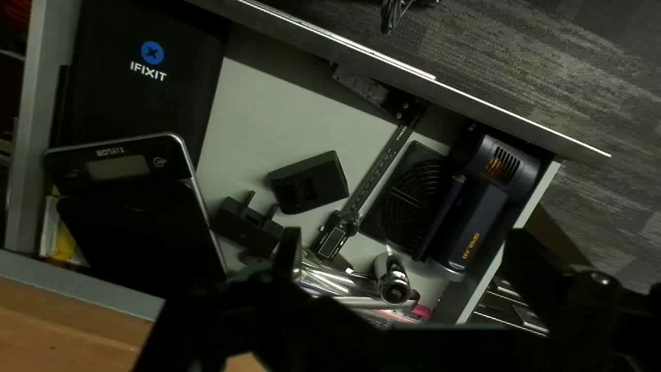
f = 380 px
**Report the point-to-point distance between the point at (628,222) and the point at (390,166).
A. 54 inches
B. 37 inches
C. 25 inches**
A

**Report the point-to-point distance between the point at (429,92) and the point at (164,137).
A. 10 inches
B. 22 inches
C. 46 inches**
A

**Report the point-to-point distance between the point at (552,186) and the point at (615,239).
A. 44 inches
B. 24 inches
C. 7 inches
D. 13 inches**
D

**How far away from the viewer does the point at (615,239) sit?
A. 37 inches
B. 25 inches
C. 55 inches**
C

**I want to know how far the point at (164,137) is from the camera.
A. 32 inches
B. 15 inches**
B

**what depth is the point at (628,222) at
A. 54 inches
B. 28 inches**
A

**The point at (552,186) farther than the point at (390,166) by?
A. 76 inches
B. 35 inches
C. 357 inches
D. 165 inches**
B

